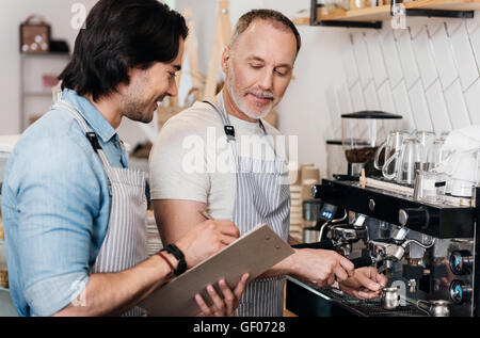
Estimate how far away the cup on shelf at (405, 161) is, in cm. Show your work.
Opposite edges: (409, 137), (409, 184)
Real span ≈ 14.7 cm
Span in the image = 184 - 137 = 47 px
Focal length ≈ 660 px
Depth = focal length × real span / span in the image = 660 × 14.7 / 47 = 206.4 cm
